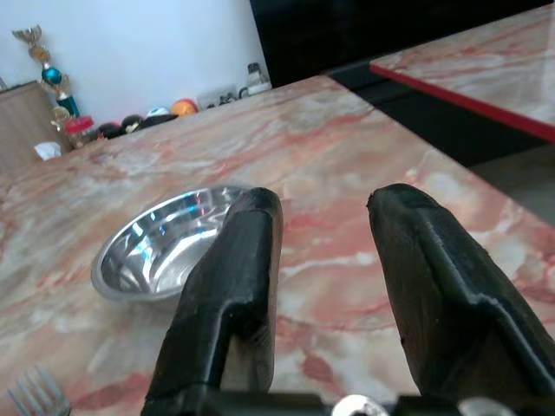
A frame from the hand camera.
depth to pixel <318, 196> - 386 mm
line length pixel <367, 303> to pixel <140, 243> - 197 mm
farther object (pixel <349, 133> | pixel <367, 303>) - pixel <349, 133>
